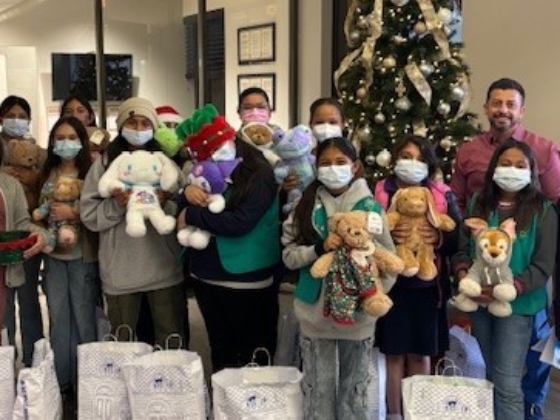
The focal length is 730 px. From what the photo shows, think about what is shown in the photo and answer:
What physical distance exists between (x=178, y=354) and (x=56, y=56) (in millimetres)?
3848

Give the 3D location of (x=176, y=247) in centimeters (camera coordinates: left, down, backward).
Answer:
(49, 18, -346)

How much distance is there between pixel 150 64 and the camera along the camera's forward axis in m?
6.61

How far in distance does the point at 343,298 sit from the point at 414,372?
2.66 feet

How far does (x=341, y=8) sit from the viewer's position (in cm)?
661

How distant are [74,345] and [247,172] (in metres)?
1.33

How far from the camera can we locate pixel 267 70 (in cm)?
704

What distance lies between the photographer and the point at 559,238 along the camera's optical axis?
2845mm

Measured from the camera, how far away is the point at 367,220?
2715mm

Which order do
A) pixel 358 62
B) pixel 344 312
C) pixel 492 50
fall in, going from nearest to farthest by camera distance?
pixel 344 312, pixel 358 62, pixel 492 50

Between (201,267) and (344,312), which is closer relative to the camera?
(344,312)

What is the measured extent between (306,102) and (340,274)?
4464 mm

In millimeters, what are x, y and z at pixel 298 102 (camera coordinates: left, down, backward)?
(-179, -1048, -7068)

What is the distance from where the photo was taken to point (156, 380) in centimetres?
310

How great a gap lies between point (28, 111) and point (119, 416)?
5.92 ft

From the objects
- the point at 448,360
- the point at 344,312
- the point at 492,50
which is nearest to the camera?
the point at 344,312

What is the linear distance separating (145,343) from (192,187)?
2.76 ft

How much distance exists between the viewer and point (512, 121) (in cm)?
330

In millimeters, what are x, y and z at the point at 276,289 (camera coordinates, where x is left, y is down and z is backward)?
(16, 369, -3416)

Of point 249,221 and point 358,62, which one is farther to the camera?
point 358,62

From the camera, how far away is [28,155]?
3769 millimetres

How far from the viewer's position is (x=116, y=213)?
130 inches
